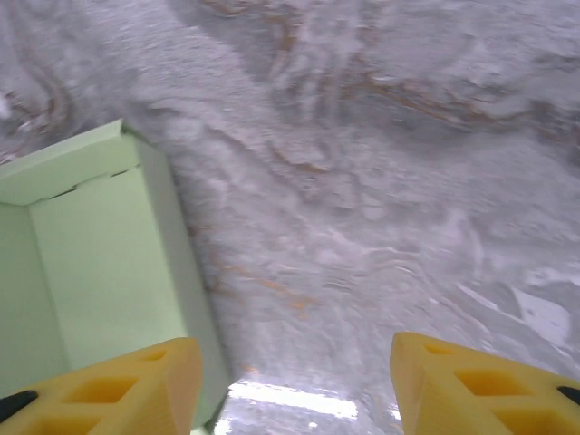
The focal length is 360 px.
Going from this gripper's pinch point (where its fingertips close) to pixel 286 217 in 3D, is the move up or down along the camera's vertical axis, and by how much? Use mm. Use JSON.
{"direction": "up", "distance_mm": 36}

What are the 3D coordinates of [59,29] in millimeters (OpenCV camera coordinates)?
(-154, -125, 233)

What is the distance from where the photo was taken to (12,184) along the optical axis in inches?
7.87

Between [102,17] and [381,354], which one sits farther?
[102,17]

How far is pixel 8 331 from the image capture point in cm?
19.8

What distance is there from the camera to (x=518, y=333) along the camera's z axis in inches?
7.59

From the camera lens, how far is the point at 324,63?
0.212 m

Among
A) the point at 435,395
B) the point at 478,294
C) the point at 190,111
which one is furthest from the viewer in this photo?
the point at 190,111

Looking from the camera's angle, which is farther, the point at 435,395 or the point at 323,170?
the point at 323,170

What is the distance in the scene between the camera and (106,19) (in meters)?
0.229

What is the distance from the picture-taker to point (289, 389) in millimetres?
206

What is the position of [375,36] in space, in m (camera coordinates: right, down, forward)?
(0.050, -0.108, 0.209)

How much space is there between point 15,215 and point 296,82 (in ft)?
0.639

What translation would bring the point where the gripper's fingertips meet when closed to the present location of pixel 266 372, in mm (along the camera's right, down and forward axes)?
(-15, 55, 114)

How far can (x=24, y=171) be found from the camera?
191 mm

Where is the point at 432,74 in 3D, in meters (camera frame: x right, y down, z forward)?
(0.082, -0.083, 0.204)

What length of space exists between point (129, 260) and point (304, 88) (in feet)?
0.496

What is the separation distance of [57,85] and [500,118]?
277mm

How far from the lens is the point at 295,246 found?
8.23 inches

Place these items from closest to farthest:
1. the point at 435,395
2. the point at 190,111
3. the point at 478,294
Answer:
1. the point at 435,395
2. the point at 478,294
3. the point at 190,111

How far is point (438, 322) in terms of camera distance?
0.198 m

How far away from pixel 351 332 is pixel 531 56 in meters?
0.187

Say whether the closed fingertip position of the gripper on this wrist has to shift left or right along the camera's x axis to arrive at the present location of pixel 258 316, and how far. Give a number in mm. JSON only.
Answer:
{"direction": "left", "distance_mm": 20}

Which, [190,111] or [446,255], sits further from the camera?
[190,111]

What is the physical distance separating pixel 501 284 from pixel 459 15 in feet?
0.511

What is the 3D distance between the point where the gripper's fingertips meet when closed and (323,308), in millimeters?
115

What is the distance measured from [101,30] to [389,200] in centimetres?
21.5
